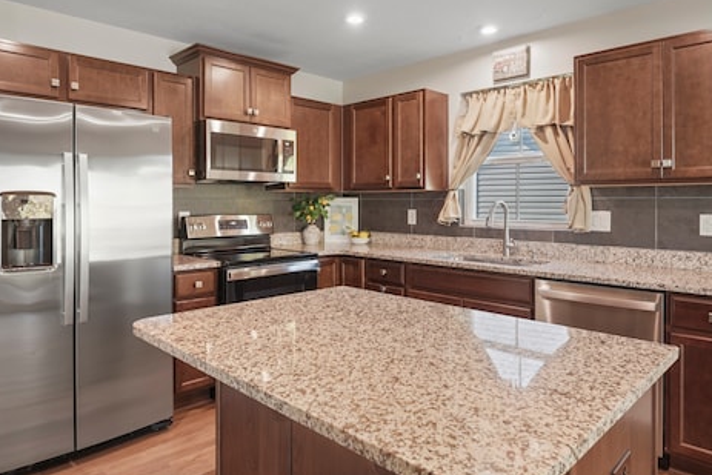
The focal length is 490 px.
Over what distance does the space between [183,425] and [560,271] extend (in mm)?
2351

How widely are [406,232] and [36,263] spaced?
2813 millimetres

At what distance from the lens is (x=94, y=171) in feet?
8.12

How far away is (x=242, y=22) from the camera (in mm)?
3191

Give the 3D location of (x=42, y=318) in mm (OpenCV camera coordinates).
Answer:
(-1490, 383, 2362)

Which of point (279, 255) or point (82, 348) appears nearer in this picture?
point (82, 348)

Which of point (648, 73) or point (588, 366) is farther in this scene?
point (648, 73)

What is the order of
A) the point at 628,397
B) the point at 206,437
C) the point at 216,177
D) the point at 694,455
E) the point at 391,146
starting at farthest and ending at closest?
the point at 391,146
the point at 216,177
the point at 206,437
the point at 694,455
the point at 628,397

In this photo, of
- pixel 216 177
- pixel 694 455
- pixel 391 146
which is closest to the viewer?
pixel 694 455

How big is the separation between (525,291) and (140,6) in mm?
2858

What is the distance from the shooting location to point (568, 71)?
10.6 ft

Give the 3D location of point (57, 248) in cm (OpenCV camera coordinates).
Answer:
(-144, 5, 238)

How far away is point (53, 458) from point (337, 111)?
3223 mm

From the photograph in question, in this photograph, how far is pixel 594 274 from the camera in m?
2.65

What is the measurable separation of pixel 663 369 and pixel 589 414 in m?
0.42

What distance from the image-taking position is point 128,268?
2633mm

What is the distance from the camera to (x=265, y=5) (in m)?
2.92

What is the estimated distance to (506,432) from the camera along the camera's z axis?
0.80 metres

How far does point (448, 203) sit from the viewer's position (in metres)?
3.95

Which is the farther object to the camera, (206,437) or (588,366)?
(206,437)

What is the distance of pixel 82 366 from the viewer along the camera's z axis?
8.24 feet

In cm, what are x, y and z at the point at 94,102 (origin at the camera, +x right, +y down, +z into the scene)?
(-158, -82, 292)

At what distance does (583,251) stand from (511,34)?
1.59 meters
